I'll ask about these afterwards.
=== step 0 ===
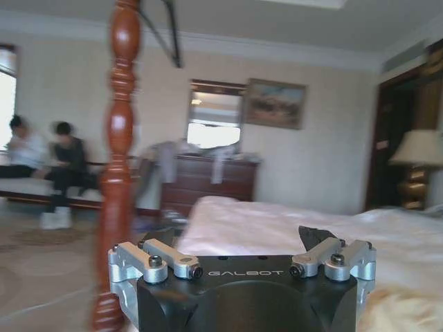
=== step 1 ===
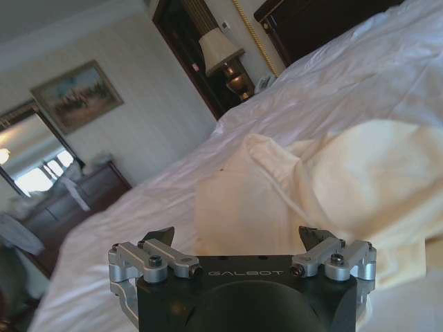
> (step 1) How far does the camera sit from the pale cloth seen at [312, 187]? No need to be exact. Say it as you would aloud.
Twenty-seven centimetres.
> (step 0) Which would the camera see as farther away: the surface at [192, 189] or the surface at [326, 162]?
The surface at [326, 162].
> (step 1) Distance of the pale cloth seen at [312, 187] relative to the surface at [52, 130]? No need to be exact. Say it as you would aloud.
Three hundred fifty centimetres.
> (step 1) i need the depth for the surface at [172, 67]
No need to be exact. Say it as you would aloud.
Three hundred seventy-six centimetres.
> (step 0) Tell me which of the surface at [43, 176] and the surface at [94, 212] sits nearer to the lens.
The surface at [43, 176].
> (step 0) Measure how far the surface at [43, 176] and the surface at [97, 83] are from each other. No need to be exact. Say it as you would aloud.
One hundred forty-eight centimetres.
